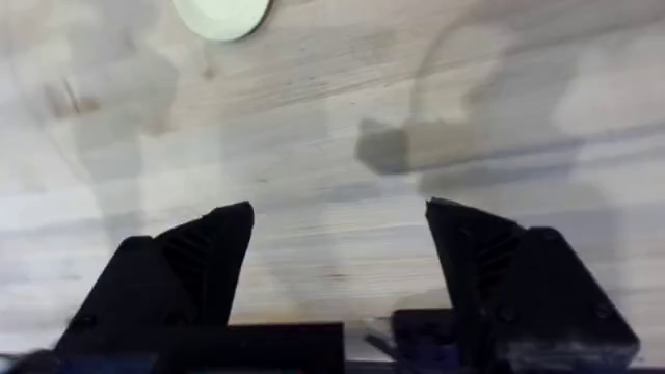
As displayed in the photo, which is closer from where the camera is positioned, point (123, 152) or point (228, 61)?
point (228, 61)

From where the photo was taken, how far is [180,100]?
43.3 cm

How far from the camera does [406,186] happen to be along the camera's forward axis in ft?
1.262

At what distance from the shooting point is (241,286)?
1.570 feet

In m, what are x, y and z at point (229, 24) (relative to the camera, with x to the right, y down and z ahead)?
(-0.110, -0.160, 0.386)

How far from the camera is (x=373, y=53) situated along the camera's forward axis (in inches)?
14.15

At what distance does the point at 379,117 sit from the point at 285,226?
16.6cm

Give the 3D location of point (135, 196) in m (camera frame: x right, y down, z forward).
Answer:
(-0.259, 0.019, 0.489)

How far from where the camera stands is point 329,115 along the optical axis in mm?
388

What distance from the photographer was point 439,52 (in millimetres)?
343

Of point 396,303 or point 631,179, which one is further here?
point 396,303

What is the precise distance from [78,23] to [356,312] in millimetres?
469

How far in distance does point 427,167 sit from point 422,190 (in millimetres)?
24

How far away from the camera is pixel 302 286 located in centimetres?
45.2

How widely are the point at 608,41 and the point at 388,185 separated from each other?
0.220 meters

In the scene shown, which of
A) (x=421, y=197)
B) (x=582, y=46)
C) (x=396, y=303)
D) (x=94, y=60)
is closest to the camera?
(x=582, y=46)

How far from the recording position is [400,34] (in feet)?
1.142

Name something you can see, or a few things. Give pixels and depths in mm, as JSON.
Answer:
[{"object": "cream plate", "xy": [220, 16], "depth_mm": 388}]
